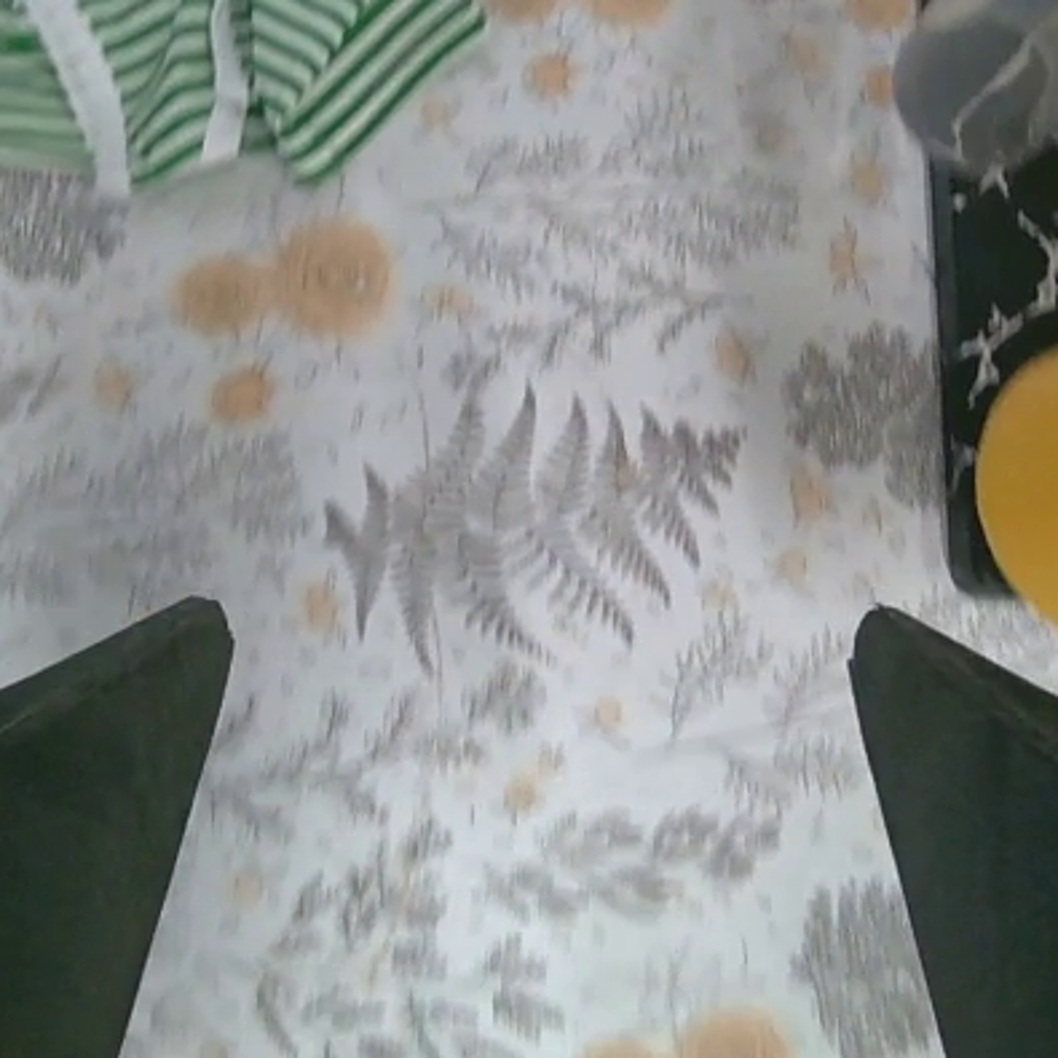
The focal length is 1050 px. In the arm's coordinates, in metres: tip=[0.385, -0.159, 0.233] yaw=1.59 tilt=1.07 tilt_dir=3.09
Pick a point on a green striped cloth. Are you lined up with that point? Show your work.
Green striped cloth: pixel (121, 12)
Where the gripper would land if lowered straight down: (458, 669)
Offset right in the picture ≈ -0.128 m
Offset up in the picture ≈ 0.234 m
Picture right, in the arm's axes = (cos(yaw), sin(yaw)) = (cos(1.59), sin(1.59)) = (-0.019, 1.000)
Picture up, in the arm's axes = (-sin(yaw), cos(yaw)) = (-1.000, -0.019)
Move = offset right × picture right + offset up × picture up = -0.128 × (-0.019, 1.000) + 0.234 × (-1.000, -0.019) = (-0.232, -0.132) m
New position = tip + move = (0.385, -0.159) + (-0.232, -0.132) = (0.153, -0.291) m
Distance to move = √((-0.232)² + (-0.132)²) = 0.267 m
Lined up (within 0.02 m)? 0.267 ≥ 0.02, so no
